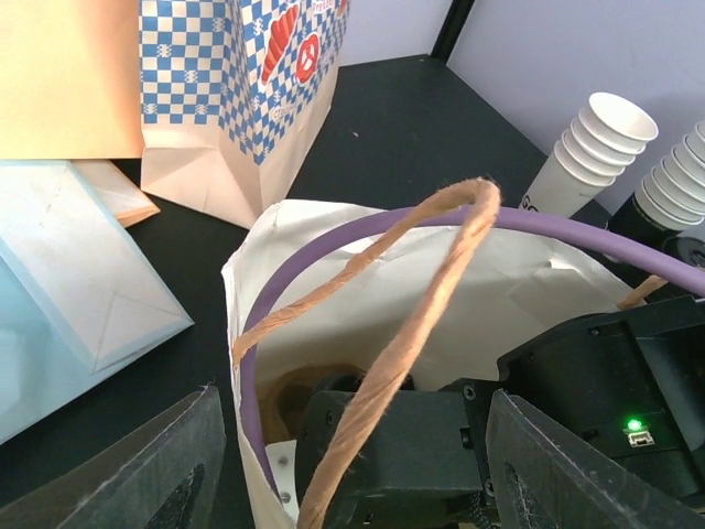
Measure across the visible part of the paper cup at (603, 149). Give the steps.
Actual size ≈ 8.1 cm
Opposite edges: (569, 127), (627, 164)
Size in pixels = √((627 - 569)² + (164 - 127)²) = 69 px
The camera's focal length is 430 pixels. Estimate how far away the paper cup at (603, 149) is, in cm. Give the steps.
Depth = focal length · actual size / size in pixels = 430 · 8.1 / 69 = 50.5 cm
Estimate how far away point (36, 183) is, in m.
0.380
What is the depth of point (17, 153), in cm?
37.5
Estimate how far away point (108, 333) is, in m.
0.344
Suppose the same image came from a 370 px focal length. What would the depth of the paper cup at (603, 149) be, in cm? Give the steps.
Depth = focal length · actual size / size in pixels = 370 · 8.1 / 69 = 43.4 cm
